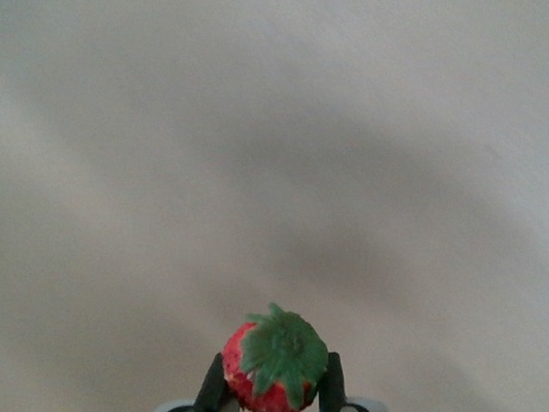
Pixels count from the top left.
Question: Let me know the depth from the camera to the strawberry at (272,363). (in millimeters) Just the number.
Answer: 143

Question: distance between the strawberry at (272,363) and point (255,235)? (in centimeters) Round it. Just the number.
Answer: 11

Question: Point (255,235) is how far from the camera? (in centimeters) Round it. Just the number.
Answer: 25

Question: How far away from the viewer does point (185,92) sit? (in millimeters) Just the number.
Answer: 266

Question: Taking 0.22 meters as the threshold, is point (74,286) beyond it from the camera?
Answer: Yes

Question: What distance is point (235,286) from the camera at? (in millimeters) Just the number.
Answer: 256

